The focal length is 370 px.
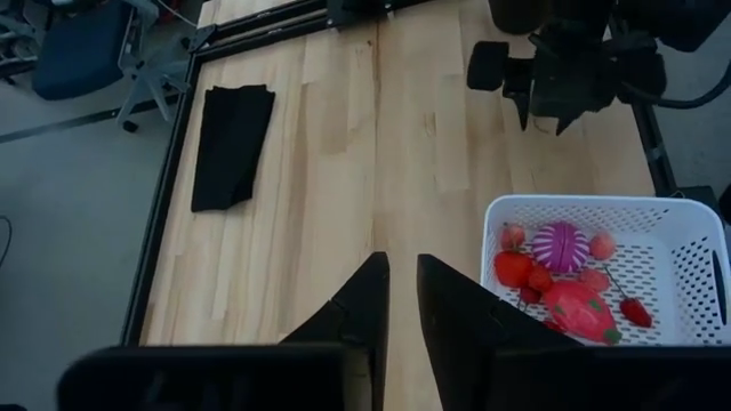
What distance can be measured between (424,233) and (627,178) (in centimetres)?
24.9

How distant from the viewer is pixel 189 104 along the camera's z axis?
2.420ft

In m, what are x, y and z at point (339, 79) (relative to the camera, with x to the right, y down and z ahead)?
(-0.049, -0.224, 0.637)

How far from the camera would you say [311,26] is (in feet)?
2.278

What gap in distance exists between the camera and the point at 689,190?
365mm

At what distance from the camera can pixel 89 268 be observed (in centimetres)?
196.0

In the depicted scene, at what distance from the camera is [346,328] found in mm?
63

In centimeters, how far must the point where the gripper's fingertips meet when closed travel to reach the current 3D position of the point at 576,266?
34.9

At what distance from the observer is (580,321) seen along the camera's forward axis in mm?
357

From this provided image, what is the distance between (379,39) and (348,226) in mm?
340

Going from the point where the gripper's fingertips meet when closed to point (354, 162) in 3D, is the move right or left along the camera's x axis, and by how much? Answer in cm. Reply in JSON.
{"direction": "left", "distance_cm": 3.1}

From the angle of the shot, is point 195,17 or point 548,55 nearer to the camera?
point 548,55

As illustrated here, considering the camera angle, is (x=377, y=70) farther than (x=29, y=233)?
No

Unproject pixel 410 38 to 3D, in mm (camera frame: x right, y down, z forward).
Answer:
(71, -287, 617)

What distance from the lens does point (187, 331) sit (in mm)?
557

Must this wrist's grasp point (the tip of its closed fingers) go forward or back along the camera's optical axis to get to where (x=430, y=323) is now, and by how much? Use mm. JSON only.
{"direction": "back", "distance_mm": 19}

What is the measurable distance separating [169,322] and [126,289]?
1556mm

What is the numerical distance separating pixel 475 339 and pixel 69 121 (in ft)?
10.737

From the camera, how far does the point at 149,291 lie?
23.89 inches

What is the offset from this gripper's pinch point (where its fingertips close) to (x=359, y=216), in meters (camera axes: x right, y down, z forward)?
(-0.023, -0.009, 0.421)

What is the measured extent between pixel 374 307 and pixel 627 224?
1.368ft

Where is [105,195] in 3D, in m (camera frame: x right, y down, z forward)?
(-1.523, -0.079, 2.125)

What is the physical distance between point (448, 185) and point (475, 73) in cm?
15.2

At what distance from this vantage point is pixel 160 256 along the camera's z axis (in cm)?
62.8

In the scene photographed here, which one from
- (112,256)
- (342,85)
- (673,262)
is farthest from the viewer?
(112,256)

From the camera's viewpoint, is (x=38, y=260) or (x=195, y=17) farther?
(x=195, y=17)

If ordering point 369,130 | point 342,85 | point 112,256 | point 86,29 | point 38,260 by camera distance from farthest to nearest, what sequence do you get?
point 38,260
point 112,256
point 86,29
point 342,85
point 369,130
